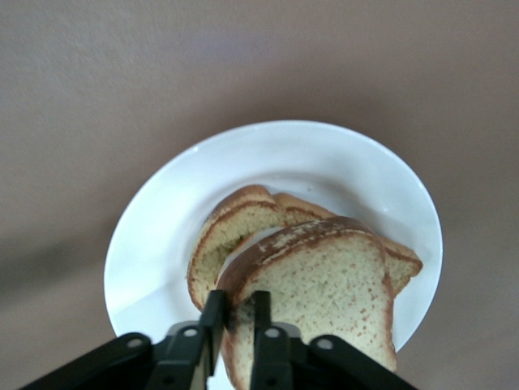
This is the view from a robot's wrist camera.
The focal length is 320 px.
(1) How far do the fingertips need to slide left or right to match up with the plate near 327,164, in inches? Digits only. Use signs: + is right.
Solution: +2.0
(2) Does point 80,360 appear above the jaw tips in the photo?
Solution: no
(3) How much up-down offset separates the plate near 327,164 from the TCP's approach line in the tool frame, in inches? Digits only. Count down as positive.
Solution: -3.0
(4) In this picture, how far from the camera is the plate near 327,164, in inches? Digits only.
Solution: 7.7
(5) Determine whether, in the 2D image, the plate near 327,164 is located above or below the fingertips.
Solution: above
